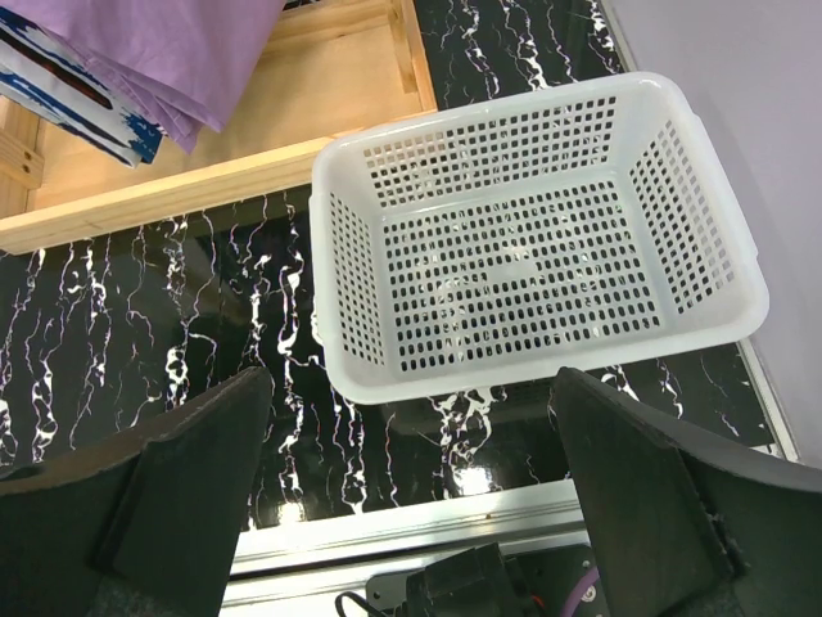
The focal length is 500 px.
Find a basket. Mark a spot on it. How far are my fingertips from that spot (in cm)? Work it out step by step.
Where the fingertips would meet: at (410, 379), depth ≈ 14.9 cm
Basket: at (515, 238), depth ≈ 53.4 cm
Forward = object depth − fingertip depth = 53.4 − 14.9 = 38.5 cm
Right of the fingertips ≈ 10.7 cm
Down from the fingertips ≈ -10.0 cm
Distance = √(forward² + right² + down²) = √(38.5² + 10.7² + (-10.0)²) = 41.2 cm
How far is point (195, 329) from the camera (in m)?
0.562
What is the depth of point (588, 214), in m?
0.535
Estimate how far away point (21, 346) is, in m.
0.591
